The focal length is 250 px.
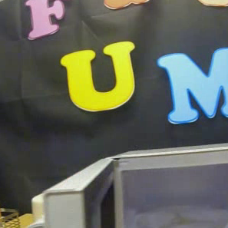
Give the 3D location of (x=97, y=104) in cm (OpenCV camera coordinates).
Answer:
(-6.0, -4.5, 97.1)

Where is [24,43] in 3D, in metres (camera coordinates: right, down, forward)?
(-0.415, -0.414, 1.145)

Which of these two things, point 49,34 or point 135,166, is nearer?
point 135,166

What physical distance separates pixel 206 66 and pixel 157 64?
0.19m

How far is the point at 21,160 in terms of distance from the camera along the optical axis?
982 mm

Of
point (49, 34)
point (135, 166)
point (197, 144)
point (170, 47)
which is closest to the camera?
point (135, 166)

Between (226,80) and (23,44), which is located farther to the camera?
(23,44)

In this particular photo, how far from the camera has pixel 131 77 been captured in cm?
96.4

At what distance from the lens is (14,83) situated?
1.06 meters

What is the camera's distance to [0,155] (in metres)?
0.98

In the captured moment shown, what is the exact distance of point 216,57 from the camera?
35.35 inches

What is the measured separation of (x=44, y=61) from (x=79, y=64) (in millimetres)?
171

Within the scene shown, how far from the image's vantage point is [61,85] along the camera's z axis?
3.379 ft

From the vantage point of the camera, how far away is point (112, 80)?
3.219 ft

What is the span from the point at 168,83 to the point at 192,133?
22.3 centimetres

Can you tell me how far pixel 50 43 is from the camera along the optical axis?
1.10 meters

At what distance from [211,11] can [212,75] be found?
1.155ft

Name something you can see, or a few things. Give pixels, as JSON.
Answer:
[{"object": "microwave", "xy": [203, 195]}]
